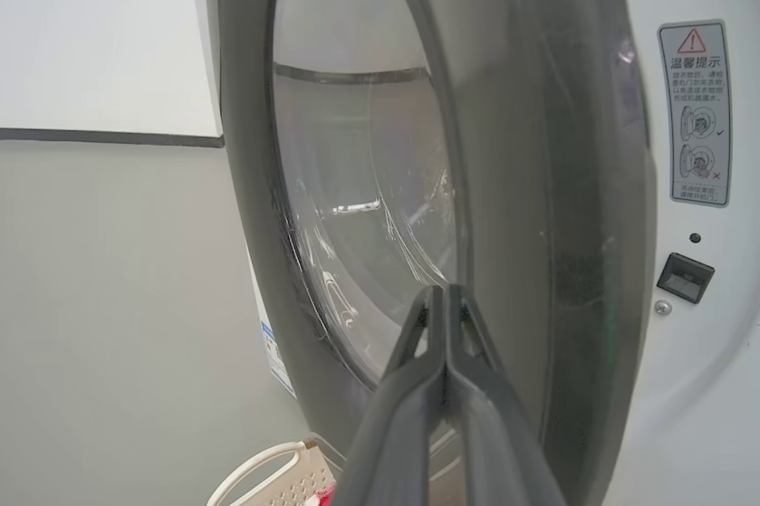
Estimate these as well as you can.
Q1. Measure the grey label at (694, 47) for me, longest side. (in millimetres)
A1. It's 81 mm long.

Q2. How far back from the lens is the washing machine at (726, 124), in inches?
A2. Approximately 7.5 in.

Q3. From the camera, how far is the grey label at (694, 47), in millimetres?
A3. The grey label at (694, 47) sits about 190 mm away.

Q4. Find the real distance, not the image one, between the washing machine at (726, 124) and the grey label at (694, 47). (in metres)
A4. Around 0.036 m, point to point.

